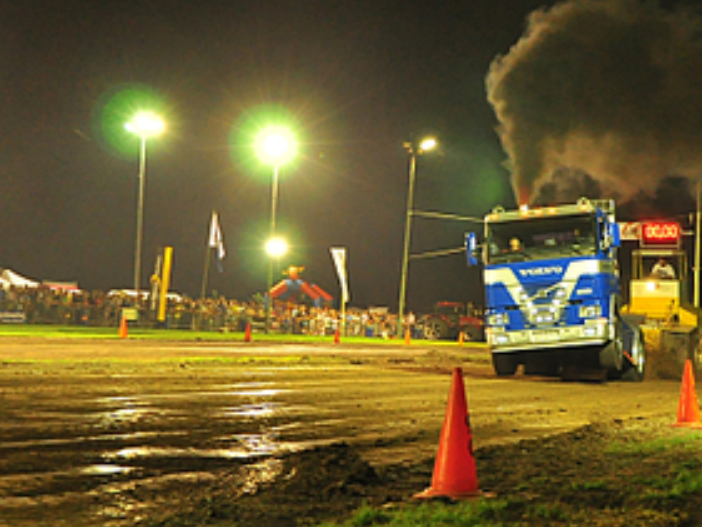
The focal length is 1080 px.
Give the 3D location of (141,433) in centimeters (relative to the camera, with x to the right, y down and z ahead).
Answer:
(-223, 180, 1183)

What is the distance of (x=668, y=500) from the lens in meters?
8.24

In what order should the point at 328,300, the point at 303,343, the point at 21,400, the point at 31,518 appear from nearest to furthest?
the point at 31,518 → the point at 21,400 → the point at 303,343 → the point at 328,300

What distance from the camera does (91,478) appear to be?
28.8 ft

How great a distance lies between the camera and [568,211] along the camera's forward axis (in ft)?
77.2

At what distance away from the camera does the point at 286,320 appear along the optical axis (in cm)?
5846

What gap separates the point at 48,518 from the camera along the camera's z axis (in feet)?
23.4

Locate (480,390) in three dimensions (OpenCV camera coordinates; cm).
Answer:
(254, 246, 2107)

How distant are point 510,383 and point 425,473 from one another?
49.2ft

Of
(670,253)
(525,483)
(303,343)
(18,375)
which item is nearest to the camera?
(525,483)

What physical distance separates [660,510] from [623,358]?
1799 cm

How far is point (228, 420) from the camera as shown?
13389mm

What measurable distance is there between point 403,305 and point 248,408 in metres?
37.8

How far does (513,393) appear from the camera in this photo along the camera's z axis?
20.7 meters

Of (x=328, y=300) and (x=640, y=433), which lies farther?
(x=328, y=300)

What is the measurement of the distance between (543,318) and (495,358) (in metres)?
2.40

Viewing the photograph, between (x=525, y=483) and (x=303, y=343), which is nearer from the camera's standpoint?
(x=525, y=483)

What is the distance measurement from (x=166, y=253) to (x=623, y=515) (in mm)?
36770

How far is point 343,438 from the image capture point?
39.9 ft

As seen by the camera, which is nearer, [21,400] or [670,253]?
[21,400]

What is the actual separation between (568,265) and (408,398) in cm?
704

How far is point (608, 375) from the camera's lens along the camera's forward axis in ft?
83.5

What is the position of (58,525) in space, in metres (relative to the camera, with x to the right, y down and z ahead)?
(-1.80, 1.61, 6.92)
